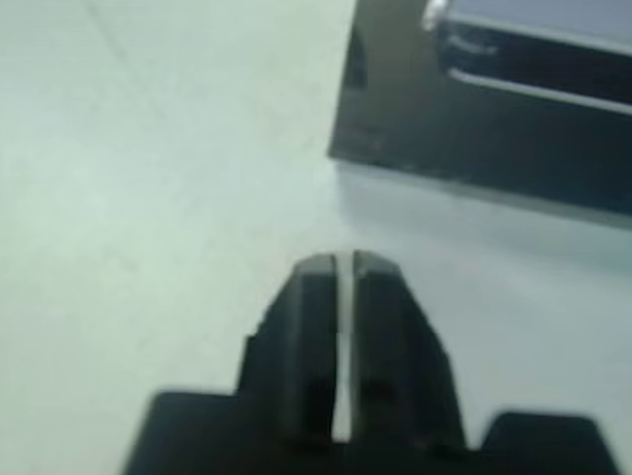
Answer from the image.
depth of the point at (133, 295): 13.4 cm.
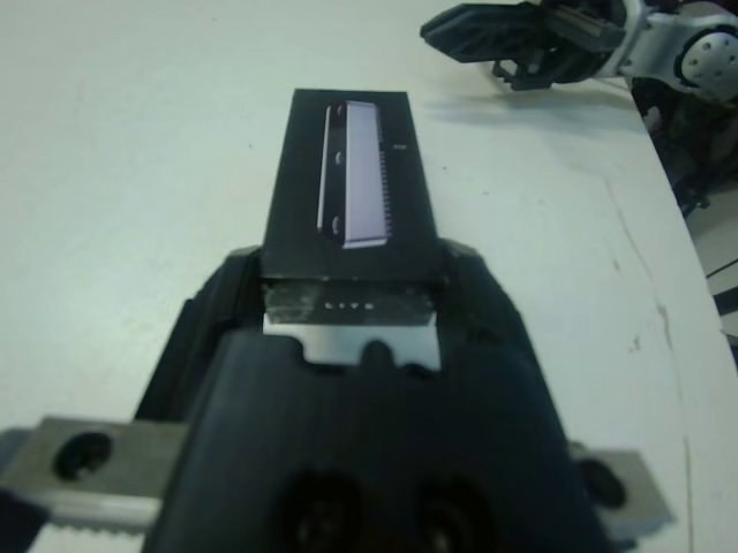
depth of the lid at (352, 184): 11.9 cm.
